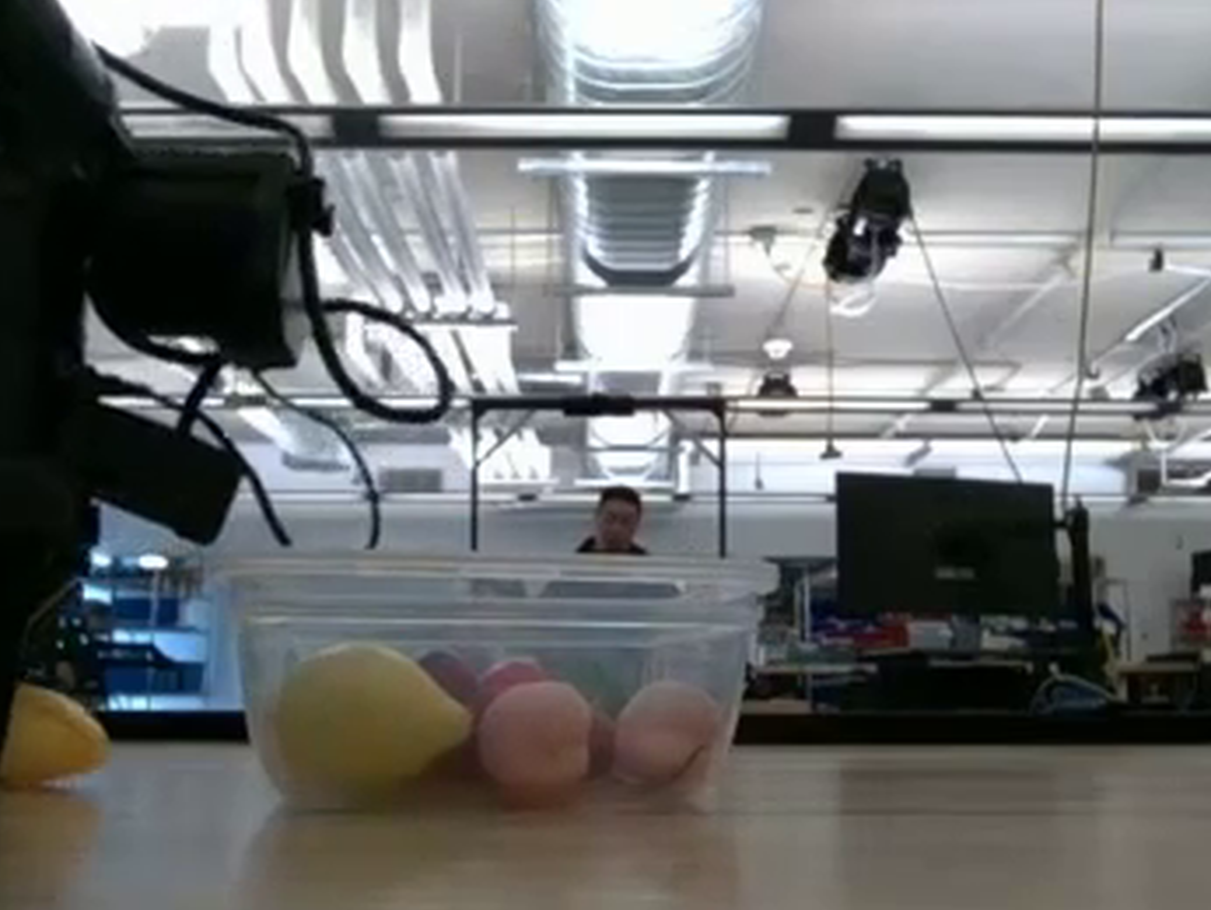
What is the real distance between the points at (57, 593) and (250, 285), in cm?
12.3
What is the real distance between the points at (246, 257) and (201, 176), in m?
0.04
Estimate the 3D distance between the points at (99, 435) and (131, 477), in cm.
1.7
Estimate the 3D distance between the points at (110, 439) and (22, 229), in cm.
7.5
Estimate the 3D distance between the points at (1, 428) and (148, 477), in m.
0.05
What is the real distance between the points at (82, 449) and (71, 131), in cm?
10.6
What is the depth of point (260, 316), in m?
0.41
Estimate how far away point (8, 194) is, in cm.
38.6
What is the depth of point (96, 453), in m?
0.39
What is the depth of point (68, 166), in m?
0.44
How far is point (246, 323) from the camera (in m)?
0.41
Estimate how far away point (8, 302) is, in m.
0.38
